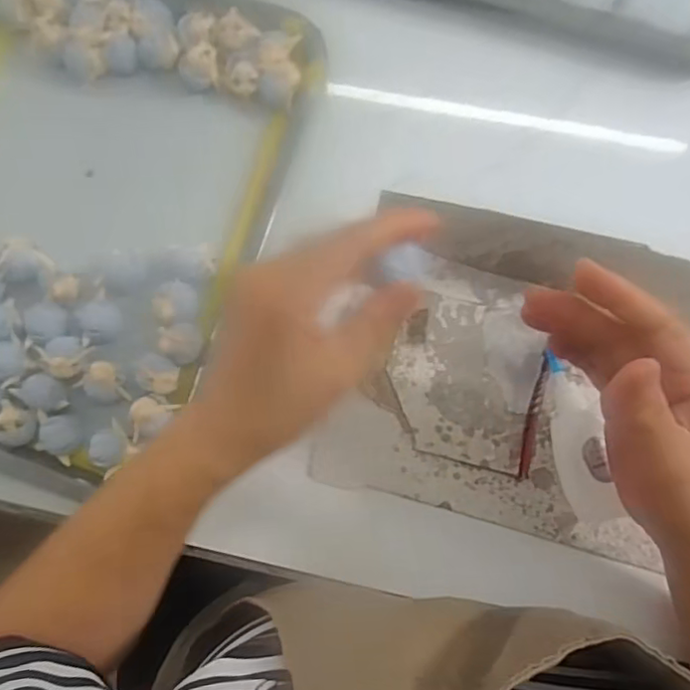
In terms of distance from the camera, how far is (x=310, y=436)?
369mm

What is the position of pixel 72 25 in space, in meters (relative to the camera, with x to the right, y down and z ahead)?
(-0.190, -0.216, 0.412)

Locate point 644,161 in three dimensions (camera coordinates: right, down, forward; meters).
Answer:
(0.211, -0.127, 0.469)

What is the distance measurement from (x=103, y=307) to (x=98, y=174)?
0.107 metres

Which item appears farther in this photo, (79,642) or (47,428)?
(47,428)

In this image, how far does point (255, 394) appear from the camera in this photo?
9.81 inches

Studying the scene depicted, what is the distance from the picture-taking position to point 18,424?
1.125ft

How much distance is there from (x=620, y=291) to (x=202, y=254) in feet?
0.786

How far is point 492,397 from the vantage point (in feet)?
1.240

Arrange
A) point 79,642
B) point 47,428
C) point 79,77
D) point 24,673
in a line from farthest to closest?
point 79,77 → point 47,428 → point 79,642 → point 24,673

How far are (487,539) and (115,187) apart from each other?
1.136 feet

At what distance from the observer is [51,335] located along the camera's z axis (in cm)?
36.3

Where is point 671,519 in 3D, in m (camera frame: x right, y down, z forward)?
(0.147, 0.082, 0.278)

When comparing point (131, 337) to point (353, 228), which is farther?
point (131, 337)

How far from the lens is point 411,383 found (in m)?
0.378

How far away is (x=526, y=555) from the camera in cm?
36.0

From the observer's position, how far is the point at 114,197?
0.413 metres

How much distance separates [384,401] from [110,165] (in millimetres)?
253

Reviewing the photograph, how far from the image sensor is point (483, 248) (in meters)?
0.373

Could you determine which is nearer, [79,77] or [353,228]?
[353,228]

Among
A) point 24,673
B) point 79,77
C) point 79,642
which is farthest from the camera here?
point 79,77

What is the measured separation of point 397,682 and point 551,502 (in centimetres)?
18.8

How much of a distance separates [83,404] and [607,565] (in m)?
0.333
